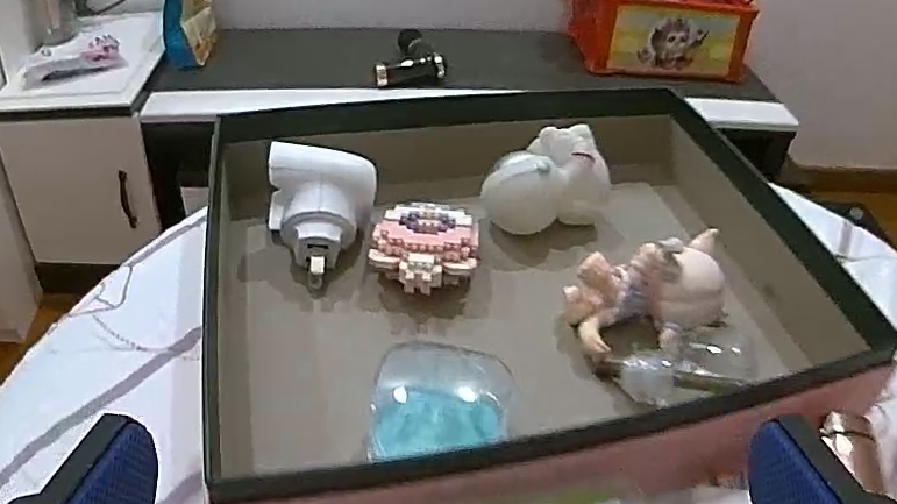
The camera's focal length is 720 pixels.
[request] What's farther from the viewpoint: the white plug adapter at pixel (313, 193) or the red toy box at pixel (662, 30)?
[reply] red toy box
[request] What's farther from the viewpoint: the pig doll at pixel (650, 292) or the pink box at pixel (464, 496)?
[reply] pig doll
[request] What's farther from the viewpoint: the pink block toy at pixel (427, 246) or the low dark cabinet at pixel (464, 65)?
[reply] low dark cabinet
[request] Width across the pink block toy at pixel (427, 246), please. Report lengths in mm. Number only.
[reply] 52
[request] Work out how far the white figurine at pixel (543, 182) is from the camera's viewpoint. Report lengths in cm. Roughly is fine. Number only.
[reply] 37
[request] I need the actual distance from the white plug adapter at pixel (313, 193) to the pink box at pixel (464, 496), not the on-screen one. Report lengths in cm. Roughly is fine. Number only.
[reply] 17
